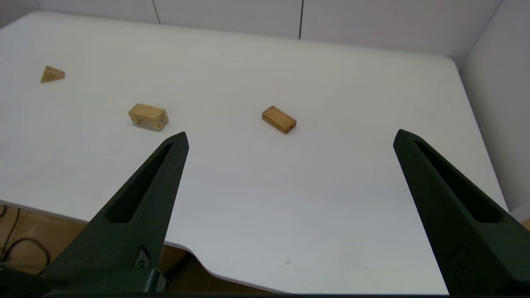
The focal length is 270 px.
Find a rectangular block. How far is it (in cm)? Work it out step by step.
Pixel: (280, 120)
Endpoints: (265, 110), (292, 128)
Size in the image = sqrt((292 - 265)**2 + (128 - 110)**2) = 32 px
Real size ~ 6.2 cm
Distance = focal length * real size / size in the image = 270 * 6.2 / 32 = 52.3 cm
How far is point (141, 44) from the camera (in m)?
0.688
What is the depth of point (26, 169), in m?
0.438
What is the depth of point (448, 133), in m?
0.474
